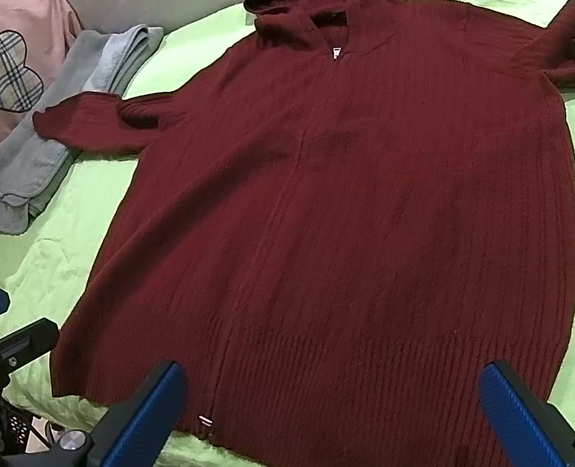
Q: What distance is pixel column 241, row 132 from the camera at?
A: 0.377 metres.
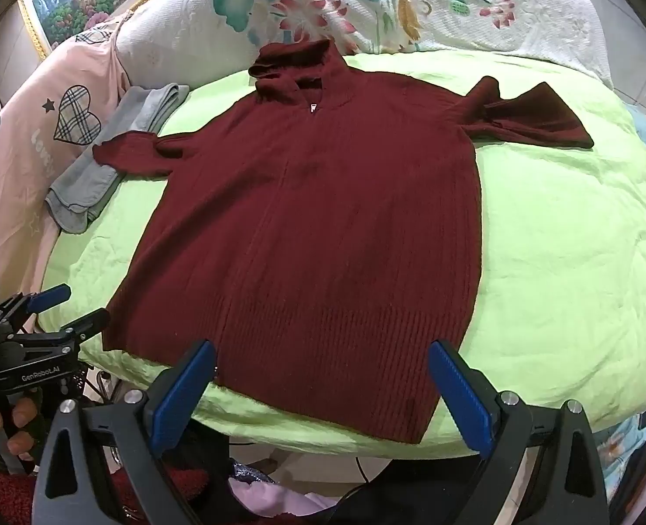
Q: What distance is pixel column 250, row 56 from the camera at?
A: 0.521 metres.
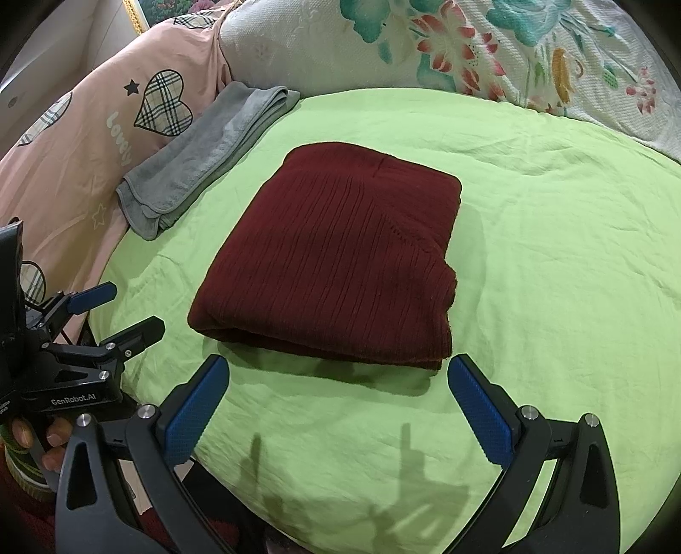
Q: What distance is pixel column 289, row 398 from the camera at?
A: 0.202 metres.
